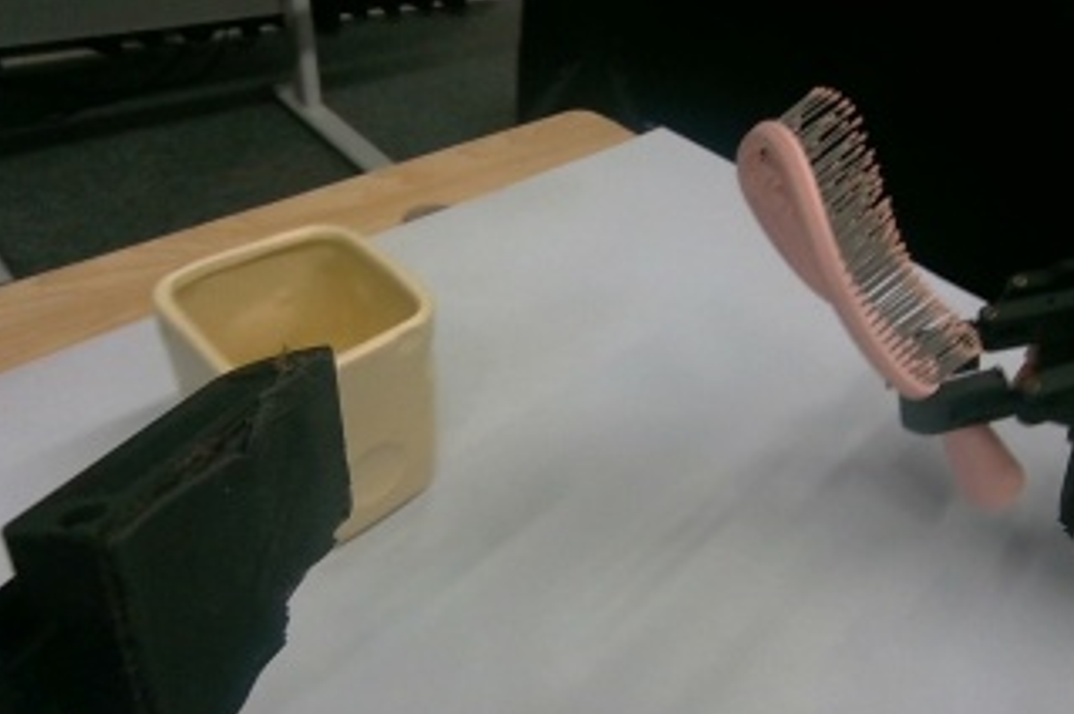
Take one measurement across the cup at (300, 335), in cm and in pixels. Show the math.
True size ≈ 12.6 cm
Edges: (217, 254), (434, 466)
Size in the image = √((434 − 217)² + (466 − 254)²) = 303 px
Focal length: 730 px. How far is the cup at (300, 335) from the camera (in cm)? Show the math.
Distance = focal length × true size ÷ size in the image = 730 × 12.6 ÷ 303 = 30.4 cm
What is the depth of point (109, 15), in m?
1.443
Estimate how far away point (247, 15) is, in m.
1.631
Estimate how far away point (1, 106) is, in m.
1.630
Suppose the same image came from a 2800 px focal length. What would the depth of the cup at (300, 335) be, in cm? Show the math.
Distance = focal length × true size ÷ size in the image = 2800 × 12.6 ÷ 303 = 116.4 cm
